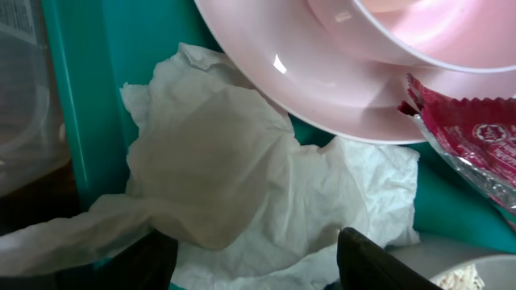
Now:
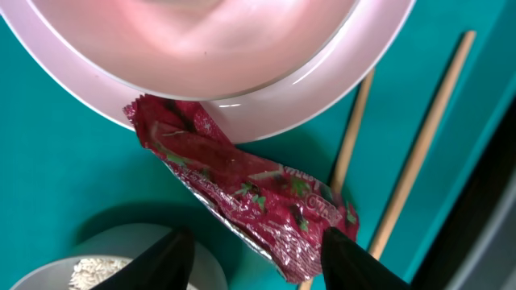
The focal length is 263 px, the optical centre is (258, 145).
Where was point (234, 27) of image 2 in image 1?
[426, 12]
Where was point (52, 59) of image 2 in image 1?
[289, 102]
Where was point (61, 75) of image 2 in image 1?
[304, 115]
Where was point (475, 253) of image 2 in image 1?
out of view
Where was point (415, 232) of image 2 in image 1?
out of view
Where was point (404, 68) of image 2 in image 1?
out of view
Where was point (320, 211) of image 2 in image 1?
out of view
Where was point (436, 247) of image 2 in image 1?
out of view
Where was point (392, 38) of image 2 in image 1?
out of view
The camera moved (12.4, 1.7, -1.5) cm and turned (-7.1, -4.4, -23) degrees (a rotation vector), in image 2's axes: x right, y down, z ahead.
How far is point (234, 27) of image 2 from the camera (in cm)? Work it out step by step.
Same point in image 1: (426, 12)
Lens distortion: small
Without the rotation = (426, 12) rotated by (7.1, 4.4, 23) degrees = (518, 52)
Parallax in x = 518 − 234 = 284 px
Pixels from centre = 518 − 258 = 260 px
Depth = (focal length × move right − pixels from centre × move ahead) / parallax = (263 × 12.4 − 260 × (-1.5)) / 284 = (3261.2 − (-390)) / 284 = 3651.2 / 284 = 12.9 cm
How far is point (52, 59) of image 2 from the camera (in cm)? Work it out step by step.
Same point in image 1: (289, 102)
Lens distortion: small
Without the rotation = (289, 102) rotated by (7.1, 4.4, 23) degrees = (332, 88)
Parallax in x = 332 − 52 = 280 px
Pixels from centre = 332 − 258 = 74 px
Depth = (focal length × move right − pixels from centre × move ahead) / parallax = (263 × 12.4 − 74 × (-1.5)) / 280 = (3261.2 − (-111)) / 280 = 3372.2 / 280 = 12.0 cm
